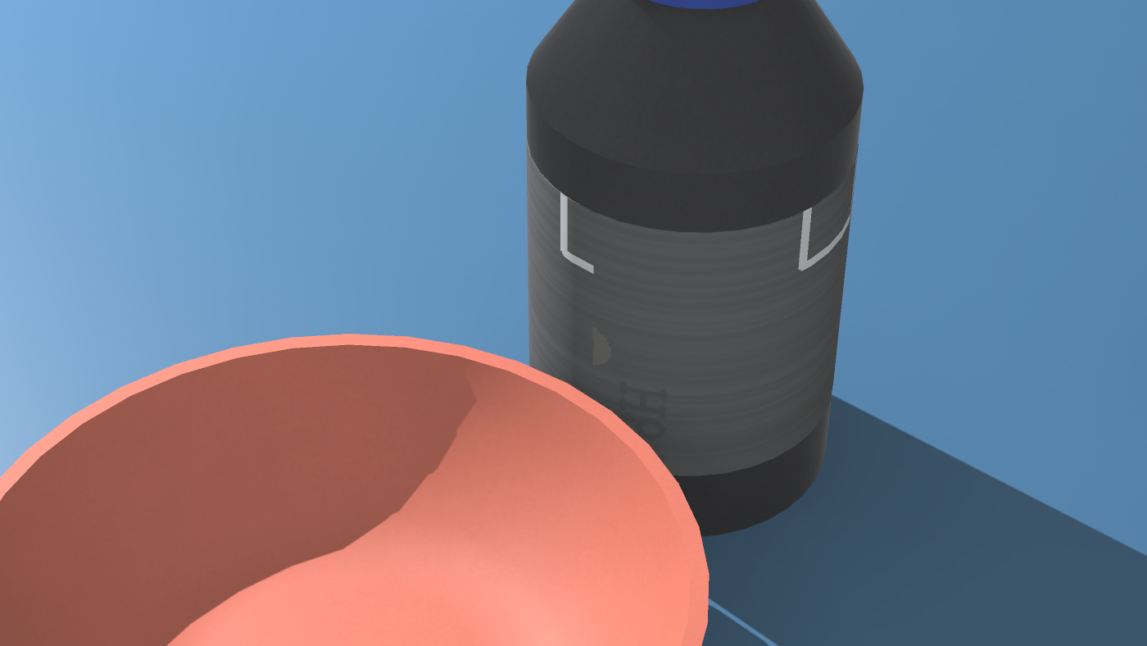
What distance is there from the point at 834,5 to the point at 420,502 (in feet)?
0.673

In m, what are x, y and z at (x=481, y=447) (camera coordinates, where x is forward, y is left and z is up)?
(0.370, 0.016, -0.022)

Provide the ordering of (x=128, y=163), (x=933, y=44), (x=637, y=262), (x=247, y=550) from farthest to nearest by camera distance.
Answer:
(x=933, y=44)
(x=128, y=163)
(x=247, y=550)
(x=637, y=262)

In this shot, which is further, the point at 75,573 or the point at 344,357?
the point at 344,357

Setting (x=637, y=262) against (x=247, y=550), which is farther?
(x=247, y=550)

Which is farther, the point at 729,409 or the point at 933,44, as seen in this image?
the point at 933,44

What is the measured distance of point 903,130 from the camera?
477 mm

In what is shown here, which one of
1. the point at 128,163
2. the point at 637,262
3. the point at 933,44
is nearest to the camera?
the point at 637,262

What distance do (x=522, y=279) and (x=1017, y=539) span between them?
0.381 ft

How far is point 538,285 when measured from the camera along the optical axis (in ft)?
1.189

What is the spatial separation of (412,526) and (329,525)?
1.4 centimetres

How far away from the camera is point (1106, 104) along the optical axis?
0.485m

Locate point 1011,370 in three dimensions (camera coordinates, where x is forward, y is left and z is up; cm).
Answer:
(41.2, -8.5, -0.9)

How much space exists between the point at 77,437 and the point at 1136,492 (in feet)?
0.618

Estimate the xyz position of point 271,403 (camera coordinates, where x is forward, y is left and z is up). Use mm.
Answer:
(372, 53, -14)

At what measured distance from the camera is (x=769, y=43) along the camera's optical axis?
0.327 m

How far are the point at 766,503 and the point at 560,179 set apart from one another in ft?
0.247

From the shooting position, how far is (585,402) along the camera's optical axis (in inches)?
14.18

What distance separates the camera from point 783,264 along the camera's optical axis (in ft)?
1.124

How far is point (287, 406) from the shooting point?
0.372m

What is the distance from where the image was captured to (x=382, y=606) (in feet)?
1.173

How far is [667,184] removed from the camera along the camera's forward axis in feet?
1.078

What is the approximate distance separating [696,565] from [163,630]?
0.091 metres
